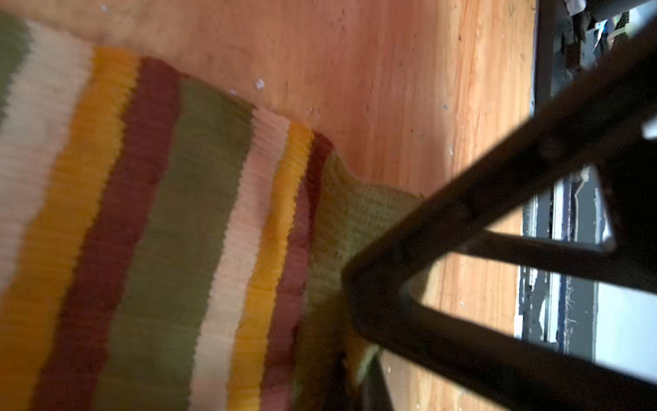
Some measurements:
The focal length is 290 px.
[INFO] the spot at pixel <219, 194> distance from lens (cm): 8.2
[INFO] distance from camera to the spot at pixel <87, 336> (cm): 7.0
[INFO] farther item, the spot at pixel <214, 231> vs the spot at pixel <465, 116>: spot at pixel <465, 116>
